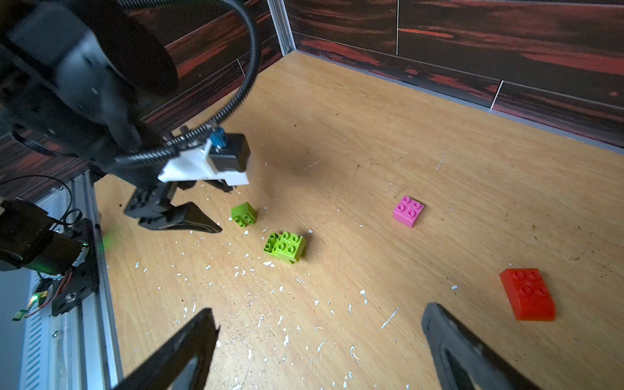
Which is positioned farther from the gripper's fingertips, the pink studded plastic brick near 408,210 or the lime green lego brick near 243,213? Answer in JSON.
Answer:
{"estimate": "lime green lego brick"}
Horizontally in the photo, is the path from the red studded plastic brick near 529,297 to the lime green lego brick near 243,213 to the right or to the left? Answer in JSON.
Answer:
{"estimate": "left"}
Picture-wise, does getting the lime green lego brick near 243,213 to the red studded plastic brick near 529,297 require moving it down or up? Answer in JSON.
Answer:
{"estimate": "down"}
